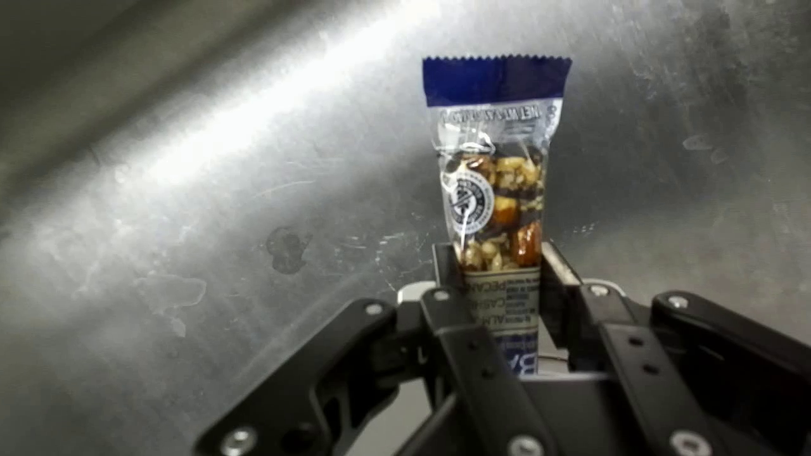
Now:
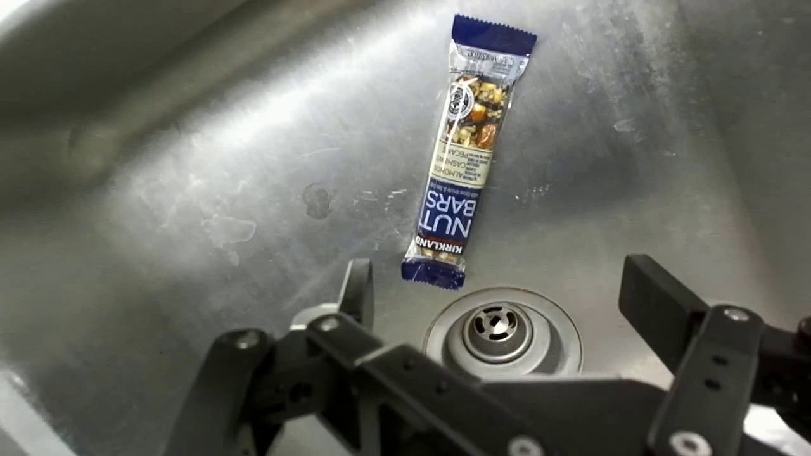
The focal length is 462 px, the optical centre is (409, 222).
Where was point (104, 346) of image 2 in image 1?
out of view
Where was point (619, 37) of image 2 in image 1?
[692, 21]
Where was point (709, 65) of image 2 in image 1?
out of view
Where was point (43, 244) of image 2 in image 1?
out of view
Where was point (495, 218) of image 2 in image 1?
hidden
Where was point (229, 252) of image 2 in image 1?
[172, 319]
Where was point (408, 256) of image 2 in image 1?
hidden
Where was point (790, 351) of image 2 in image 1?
on the gripper
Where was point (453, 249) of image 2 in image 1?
hidden
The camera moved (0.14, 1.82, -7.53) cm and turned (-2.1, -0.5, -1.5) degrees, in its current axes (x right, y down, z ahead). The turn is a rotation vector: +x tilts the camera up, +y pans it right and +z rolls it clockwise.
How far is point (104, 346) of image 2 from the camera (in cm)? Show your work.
Match in image 1: out of view, so can't triangulate
Depth by eye ~ 25.8 cm
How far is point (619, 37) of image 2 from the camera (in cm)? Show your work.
Match in image 1: (692, 21)
Lens distortion: small
With the camera's turn undone = (692, 21) rotated by (2.1, 0.5, 1.5) degrees = (708, 7)
Shift in x = 708 - 619 = 89 px
Pixels from centre = 708 - 409 = 299 px
Depth = (focal length * move right - pixels from centre * move ahead) / shift = (462 * 0.14 - 299 * (-7.53)) / 89 = (64.68 - (-2251.47)) / 89 = 2316.15 / 89 = 26.0 cm
